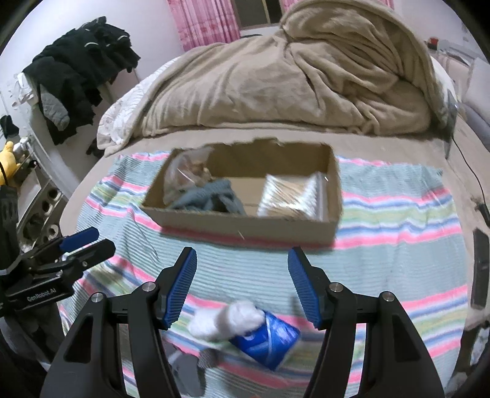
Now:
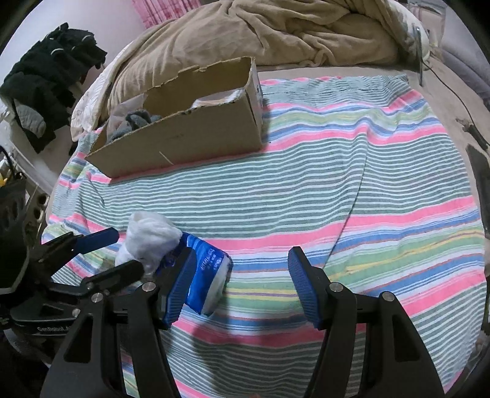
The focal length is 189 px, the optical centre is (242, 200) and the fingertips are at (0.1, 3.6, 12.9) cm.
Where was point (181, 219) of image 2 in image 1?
[258, 297]
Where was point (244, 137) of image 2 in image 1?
[323, 238]
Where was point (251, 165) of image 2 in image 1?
[323, 260]
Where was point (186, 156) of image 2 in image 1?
[260, 236]
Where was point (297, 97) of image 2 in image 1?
[353, 184]
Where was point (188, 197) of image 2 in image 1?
[267, 280]
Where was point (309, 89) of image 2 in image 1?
[364, 175]
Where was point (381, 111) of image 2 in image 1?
[416, 207]
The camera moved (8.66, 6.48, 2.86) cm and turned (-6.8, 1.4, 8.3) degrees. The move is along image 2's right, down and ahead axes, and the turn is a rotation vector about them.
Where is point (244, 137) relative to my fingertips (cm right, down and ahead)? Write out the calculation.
In image 1: (323, 238)
Lens distortion: too large to triangulate
Estimated depth ~ 16.9 cm
Right of the camera ~ 0.3 cm
Down from the camera ~ -5.9 cm
From the fingertips = (right, down, depth) - fingertips = (0.3, -5.9, 16.9) - (0.1, 3.6, 12.9) = (0.2, -9.5, 4.0) cm
Would the fingertips close on that exact spot? no
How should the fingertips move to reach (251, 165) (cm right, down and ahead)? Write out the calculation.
In image 1: (323, 260)
Lens distortion: too large to triangulate
Estimated depth ~ 17.8 cm
Right of the camera = (x - centre x) * depth / focal length = (251 - 242) * 17.8 / 189 = 0.8 cm
Down from the camera = (y - centre y) * depth / focal length = (165 - 200) * 17.8 / 189 = -3.3 cm
From the fingertips = (right, down, depth) - fingertips = (0.8, -3.3, 17.8) - (0.1, 3.6, 12.9) = (0.7, -6.9, 4.9) cm
Would the fingertips close on that exact spot? no
